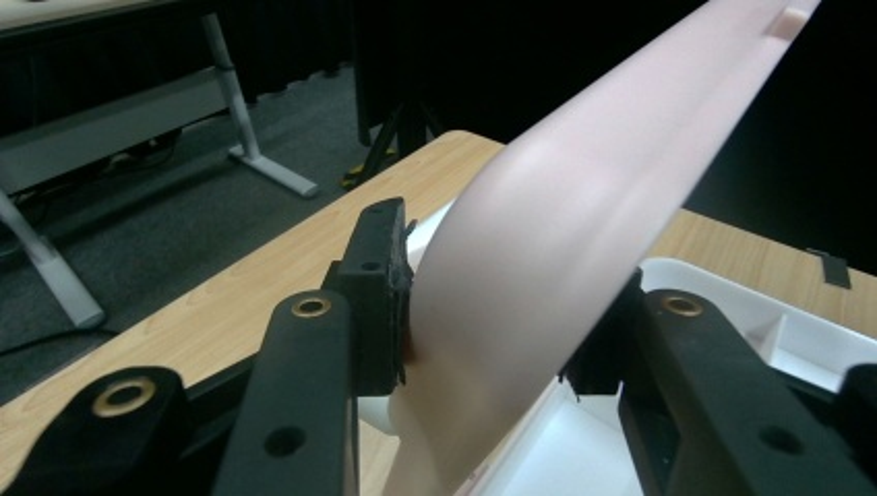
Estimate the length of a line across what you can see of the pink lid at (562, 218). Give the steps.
True size ≈ 3.0 cm
Edge pixels: (490, 164), (633, 270)
Size in pixels = √((633 - 490)² + (270 - 164)²) = 178 px
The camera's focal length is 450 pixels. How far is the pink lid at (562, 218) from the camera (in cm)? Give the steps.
Depth = focal length × true size / size in pixels = 450 × 3.0 / 178 = 7.6 cm
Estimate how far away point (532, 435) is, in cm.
20.5
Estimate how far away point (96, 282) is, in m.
1.328
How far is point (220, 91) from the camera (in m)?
1.615
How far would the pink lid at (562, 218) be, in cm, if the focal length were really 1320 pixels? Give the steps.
Depth = focal length × true size / size in pixels = 1320 × 3.0 / 178 = 22.2 cm
